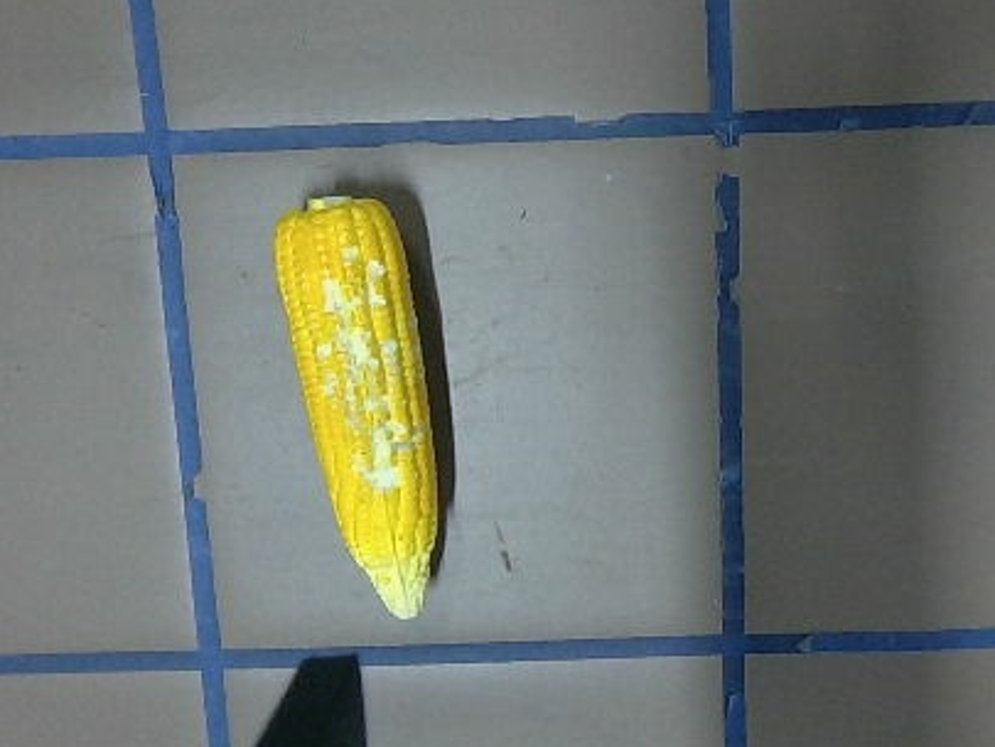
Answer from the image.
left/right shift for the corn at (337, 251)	12.3 cm left
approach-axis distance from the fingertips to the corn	30.0 cm
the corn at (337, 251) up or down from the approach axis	up
